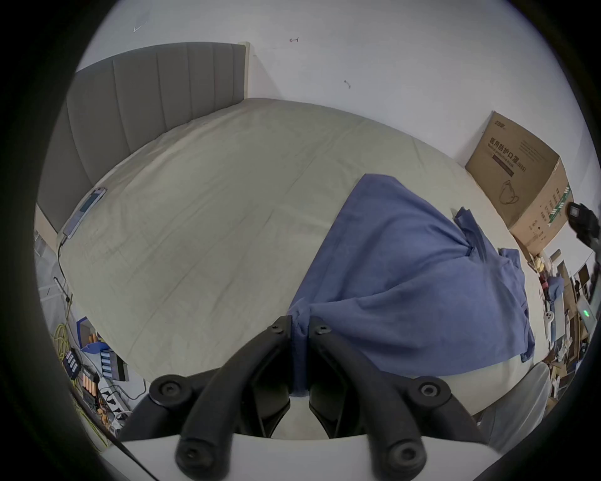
Q: Please report the distance between the lens and the spot at (260, 118). [cm]
A: Its depth is about 51.6 cm.
Q: Say the depth of the spot at (353, 257). [cm]
A: The depth is 20.9 cm.
Q: If you measured from the camera, would the spot at (247, 93) or the spot at (148, 201) be closer?
A: The spot at (148, 201), I think.
Q: From the camera's point of view, is the spot at (205, 253) more than 8 cm away? Yes or no?
A: Yes.
